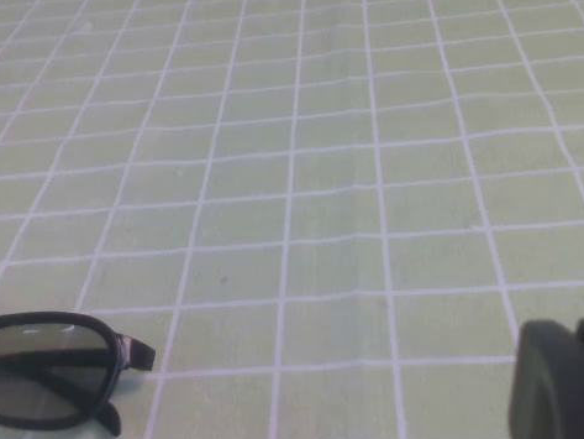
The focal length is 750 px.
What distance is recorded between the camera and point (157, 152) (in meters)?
0.455

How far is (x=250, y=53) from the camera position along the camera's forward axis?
0.543 m

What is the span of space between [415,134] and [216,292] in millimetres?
157

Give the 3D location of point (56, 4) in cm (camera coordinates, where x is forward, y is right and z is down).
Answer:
(67.1, -20.8, -18.9)

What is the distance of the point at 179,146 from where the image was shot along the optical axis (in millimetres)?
458

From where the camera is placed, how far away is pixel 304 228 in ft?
1.244

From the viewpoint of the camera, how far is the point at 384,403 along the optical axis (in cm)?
28.7

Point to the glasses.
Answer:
[21, 362]

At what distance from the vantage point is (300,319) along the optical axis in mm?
329

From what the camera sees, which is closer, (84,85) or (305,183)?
(305,183)

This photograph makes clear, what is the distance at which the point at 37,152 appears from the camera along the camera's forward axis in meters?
0.475

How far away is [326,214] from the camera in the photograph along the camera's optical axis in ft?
1.263

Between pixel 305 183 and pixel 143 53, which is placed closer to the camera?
pixel 305 183

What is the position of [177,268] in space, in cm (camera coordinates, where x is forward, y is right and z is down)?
(36.8, -5.7, 2.4)

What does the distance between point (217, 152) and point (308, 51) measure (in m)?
0.130

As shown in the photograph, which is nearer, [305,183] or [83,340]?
[83,340]

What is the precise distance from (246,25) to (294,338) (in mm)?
331

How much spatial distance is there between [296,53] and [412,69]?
0.088 m
